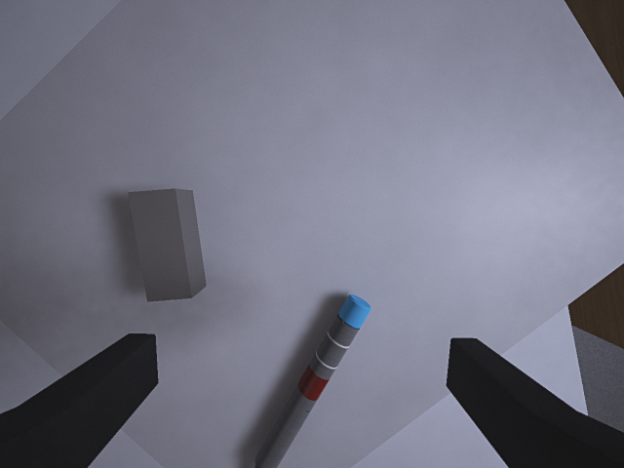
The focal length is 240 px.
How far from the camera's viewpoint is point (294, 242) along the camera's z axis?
14.2 centimetres

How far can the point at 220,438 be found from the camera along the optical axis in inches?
6.20

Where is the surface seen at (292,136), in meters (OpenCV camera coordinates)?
(-0.011, -0.054, 0.134)

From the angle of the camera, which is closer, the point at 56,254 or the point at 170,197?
the point at 170,197

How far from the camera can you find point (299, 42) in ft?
0.42

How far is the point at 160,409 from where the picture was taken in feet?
0.50

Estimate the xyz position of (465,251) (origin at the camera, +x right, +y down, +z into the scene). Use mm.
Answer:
(92, 10, 145)

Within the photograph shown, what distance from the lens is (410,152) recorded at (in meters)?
0.14

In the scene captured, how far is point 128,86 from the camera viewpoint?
0.423 ft

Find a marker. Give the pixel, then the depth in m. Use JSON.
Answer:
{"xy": [313, 381], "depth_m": 0.138}

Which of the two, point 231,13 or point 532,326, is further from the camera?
point 532,326

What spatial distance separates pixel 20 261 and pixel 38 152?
6.4cm

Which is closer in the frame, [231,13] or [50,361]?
[231,13]

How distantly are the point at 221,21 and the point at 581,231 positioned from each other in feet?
0.78

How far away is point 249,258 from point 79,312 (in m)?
0.11

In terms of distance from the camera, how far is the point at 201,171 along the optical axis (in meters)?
0.14

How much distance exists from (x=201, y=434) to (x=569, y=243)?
0.26m

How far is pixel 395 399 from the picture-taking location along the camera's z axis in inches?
6.17

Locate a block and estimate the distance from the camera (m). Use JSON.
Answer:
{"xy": [168, 243], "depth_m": 0.122}
